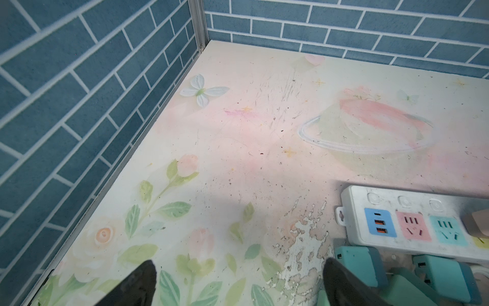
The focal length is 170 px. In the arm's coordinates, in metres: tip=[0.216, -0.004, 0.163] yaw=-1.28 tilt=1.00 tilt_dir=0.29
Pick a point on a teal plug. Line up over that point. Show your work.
Teal plug: at (360, 262)
Spot straight below the gripper: (236, 272)
Offset right in the picture ≈ 0.158 m
Offset up in the picture ≈ 0.008 m
Picture right, in the arm's axes = (cos(yaw), sin(yaw)) = (cos(-1.28), sin(-1.28)) = (0.287, -0.958)
Picture up, in the arm's axes = (-sin(yaw), cos(yaw)) = (0.958, 0.287)
Move = offset right × picture right + offset up × picture up = 0.158 × (0.287, -0.958) + 0.008 × (0.958, 0.287) = (0.053, -0.149) m
Target = tip + move = (0.216, -0.004) + (0.053, -0.149) = (0.269, -0.153) m
Length of the move = √(0.053² + (-0.149)²) = 0.158 m
Lined up before moving (within 0.02 m)? 0.158 ≥ 0.02, so no
